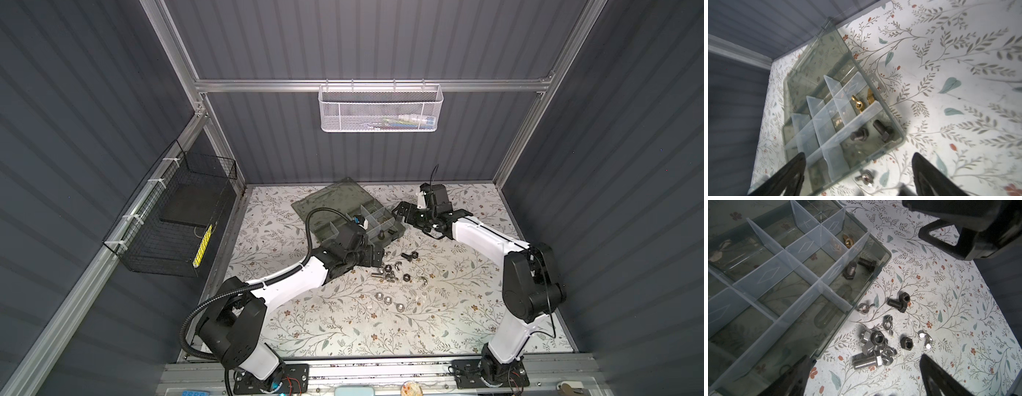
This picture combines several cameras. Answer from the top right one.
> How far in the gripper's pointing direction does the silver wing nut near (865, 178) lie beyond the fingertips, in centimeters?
6.5 cm ahead.
